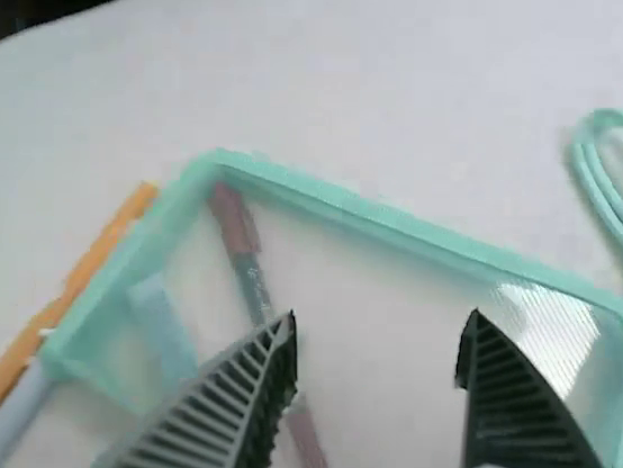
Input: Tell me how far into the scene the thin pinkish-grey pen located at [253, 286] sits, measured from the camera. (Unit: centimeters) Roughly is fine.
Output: 24
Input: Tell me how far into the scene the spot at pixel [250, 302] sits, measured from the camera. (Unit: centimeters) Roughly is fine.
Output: 24
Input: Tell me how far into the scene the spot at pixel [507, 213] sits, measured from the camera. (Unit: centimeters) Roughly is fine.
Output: 24
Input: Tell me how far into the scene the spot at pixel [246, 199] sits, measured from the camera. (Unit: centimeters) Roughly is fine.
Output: 27
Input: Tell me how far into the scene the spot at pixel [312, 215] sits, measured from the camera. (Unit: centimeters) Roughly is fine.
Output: 26
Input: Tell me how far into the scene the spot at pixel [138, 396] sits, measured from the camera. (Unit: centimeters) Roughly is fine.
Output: 23
